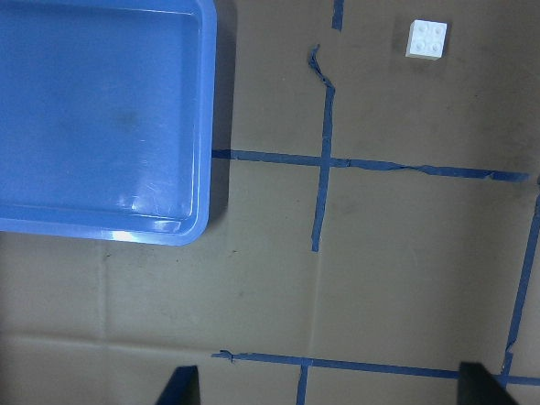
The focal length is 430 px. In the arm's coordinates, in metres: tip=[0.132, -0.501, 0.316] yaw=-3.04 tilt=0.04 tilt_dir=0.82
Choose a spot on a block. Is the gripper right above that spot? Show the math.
Block: at (426, 34)
Where the gripper would land: (315, 231)
Error right in the image ≈ 0.111 m
Error up in the image ≈ 0.198 m
Image right, in the arm's axes = (cos(yaw), sin(yaw)) = (cos(-3.04), sin(-3.04)) = (-0.995, -0.101)
Image up, in the arm's axes = (-sin(yaw), cos(yaw)) = (0.101, -0.995)
Move = error right * image right + error up * image up = 0.111 * (-0.995, -0.101) + 0.198 * (0.101, -0.995) = (-0.090, -0.208) m
New position = tip + move = (0.132, -0.501) + (-0.090, -0.208) = (0.042, -0.709) m
Distance to move = sqrt((-0.090)^2 + (-0.208)^2) = 0.227 m
Lined up (within 0.02 m)? 0.227 >= 0.02, so no
